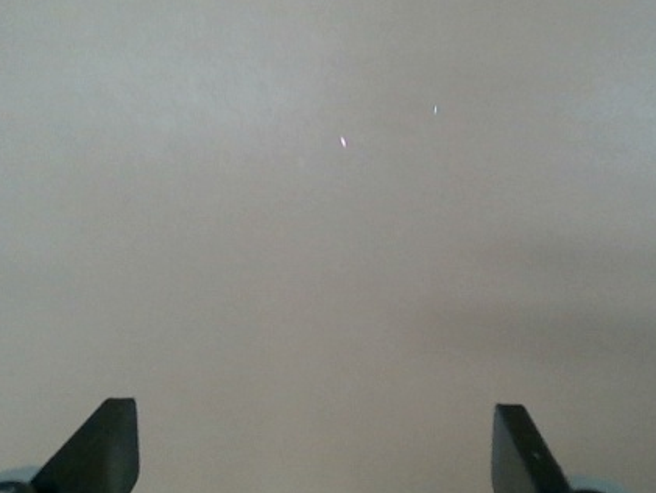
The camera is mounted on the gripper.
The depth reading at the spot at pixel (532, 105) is 609 mm.
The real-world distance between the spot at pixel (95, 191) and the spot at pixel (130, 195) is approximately 38 mm.
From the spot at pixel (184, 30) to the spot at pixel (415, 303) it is 376 mm.
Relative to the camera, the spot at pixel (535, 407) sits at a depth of 646 mm.
